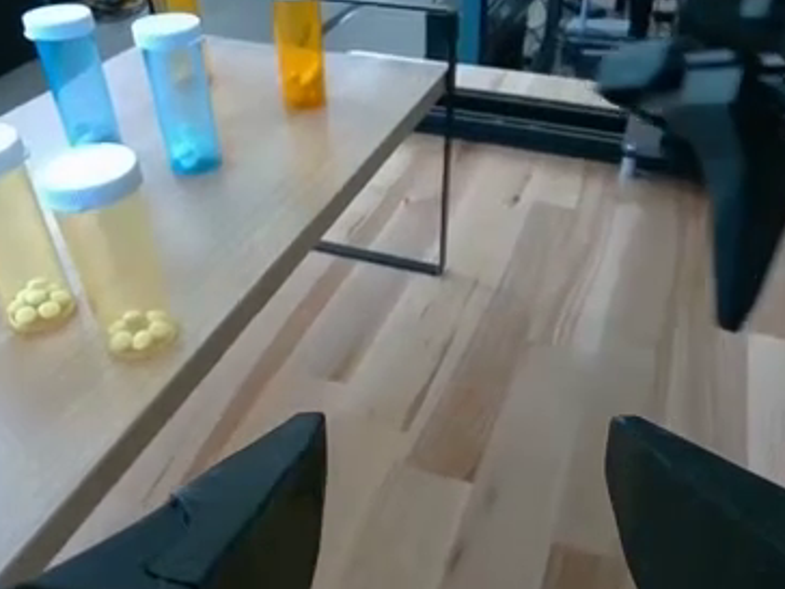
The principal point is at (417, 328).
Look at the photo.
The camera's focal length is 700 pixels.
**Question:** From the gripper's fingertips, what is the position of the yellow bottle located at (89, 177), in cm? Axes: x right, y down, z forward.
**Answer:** [-9.6, -5.8, 7.2]

